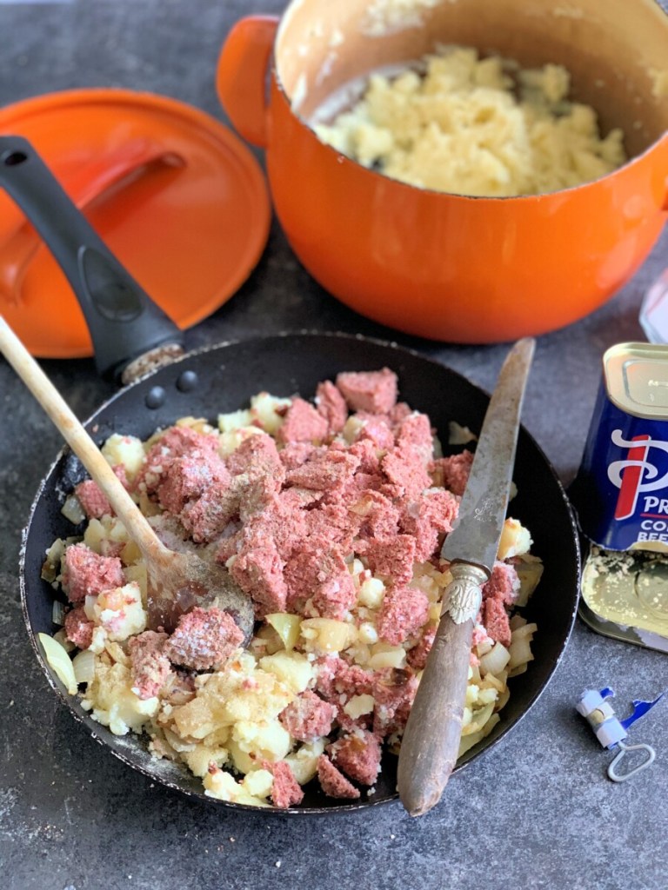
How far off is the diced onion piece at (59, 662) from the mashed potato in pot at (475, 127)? about 40.6 cm
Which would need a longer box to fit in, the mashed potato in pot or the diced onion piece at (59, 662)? the mashed potato in pot
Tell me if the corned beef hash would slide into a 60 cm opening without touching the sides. yep
